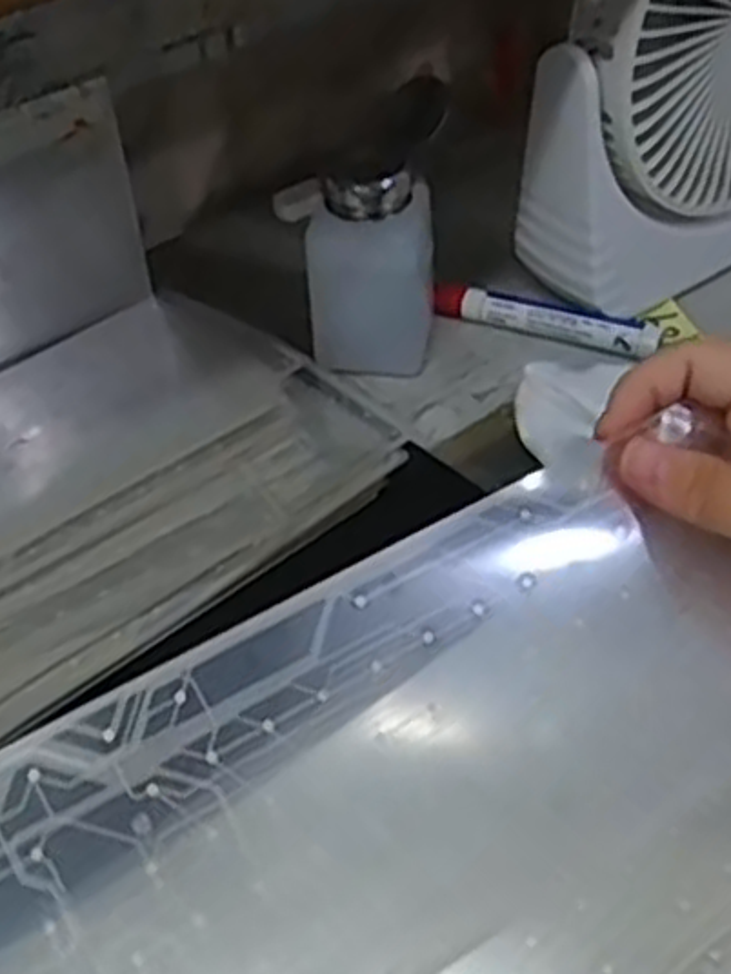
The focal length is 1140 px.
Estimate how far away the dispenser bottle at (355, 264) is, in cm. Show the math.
Edge pixels: (412, 176), (410, 376)
True size ≈ 9.3 cm
Size in pixels = √((412 - 410)² + (376 - 176)²) = 200 px
Depth = focal length · true size / size in pixels = 1140 · 9.3 / 200 = 53.0 cm
